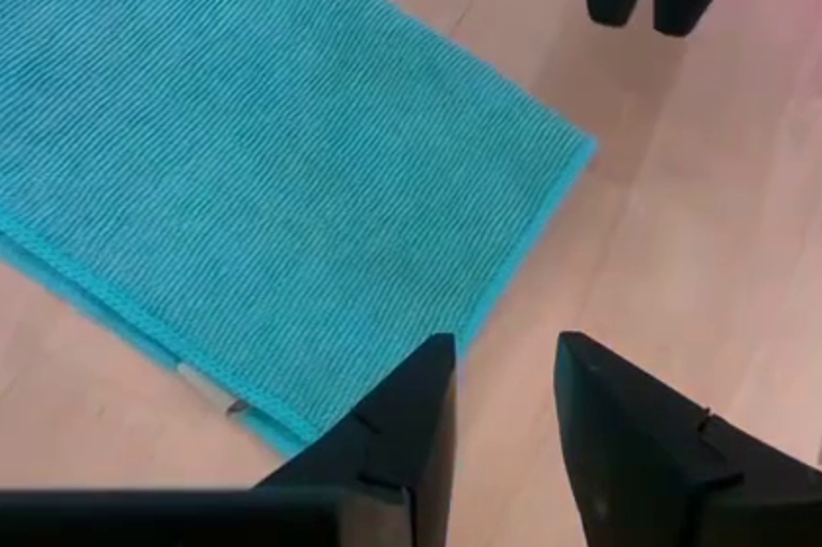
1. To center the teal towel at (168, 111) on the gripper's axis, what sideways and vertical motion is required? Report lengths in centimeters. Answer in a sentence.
The sideways and vertical offset from the gripper's axis to the teal towel at (168, 111) is 9.8 cm to the left and 3.2 cm up.
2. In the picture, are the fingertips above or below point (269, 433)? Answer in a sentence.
The fingertips appear above point (269, 433) in the picture.
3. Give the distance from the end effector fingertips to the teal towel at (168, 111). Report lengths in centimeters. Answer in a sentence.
The teal towel at (168, 111) sits 15.1 cm from the gripper's fingertips.
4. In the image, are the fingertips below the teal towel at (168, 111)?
Yes.
